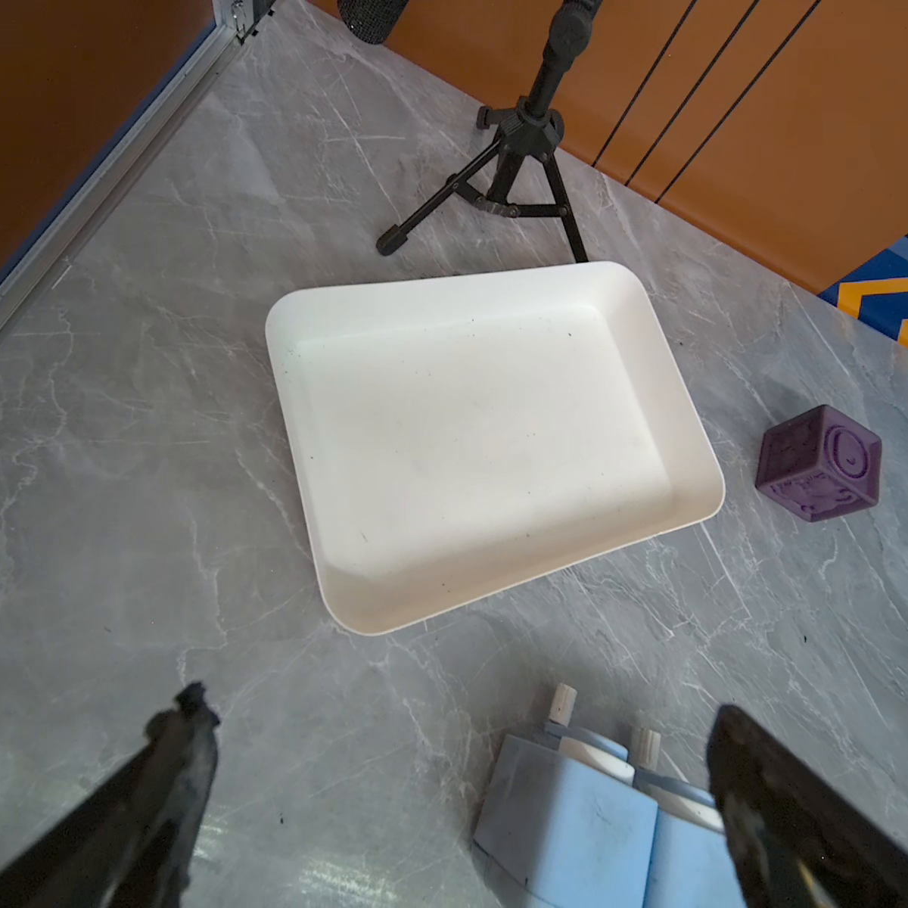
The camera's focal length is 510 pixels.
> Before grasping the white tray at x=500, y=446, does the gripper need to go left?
nope
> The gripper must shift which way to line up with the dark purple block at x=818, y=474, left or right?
right
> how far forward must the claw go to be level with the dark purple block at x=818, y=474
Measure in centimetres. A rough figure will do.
approximately 26 centimetres
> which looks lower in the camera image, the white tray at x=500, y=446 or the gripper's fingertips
the gripper's fingertips
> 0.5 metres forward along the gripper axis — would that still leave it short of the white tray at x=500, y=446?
nope
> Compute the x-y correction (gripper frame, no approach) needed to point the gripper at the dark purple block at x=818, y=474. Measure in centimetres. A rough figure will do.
right 25 centimetres and down 9 centimetres
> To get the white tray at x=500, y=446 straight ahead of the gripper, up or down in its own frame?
down
